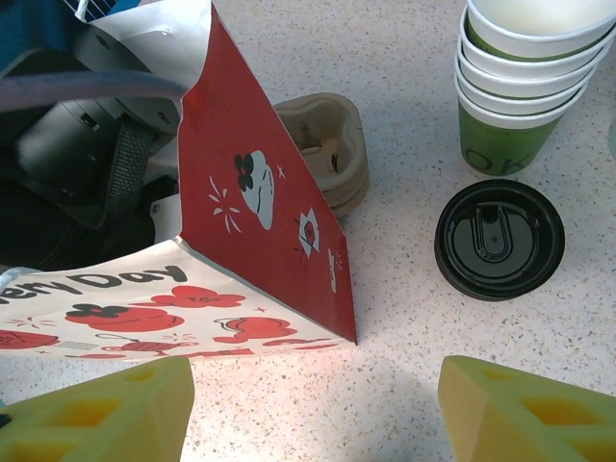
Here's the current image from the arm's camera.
[request] Looking at this photo, what's the depth of the black lid located at (499, 241)? Answer in a sentence.
[reply] The depth of the black lid located at (499, 241) is 0.297 m.
[request] How far must the arm move sideways so the gripper is aligned with the paper bag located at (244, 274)? Answer in a sentence.
[reply] The lateral offset of the paper bag from the gripper fingertips is 0.026 m left.
[request] How far does the black lid located at (499, 241) sit to either side of the jaws? Answer in a sentence.
[reply] Laterally, the black lid located at (499, 241) lies away from the gripper tips by 0.148 m right.
[request] What distance separates the paper bag from the camera? Answer in a sentence.
[reply] The paper bag has a depth from the camera of 0.140 m.
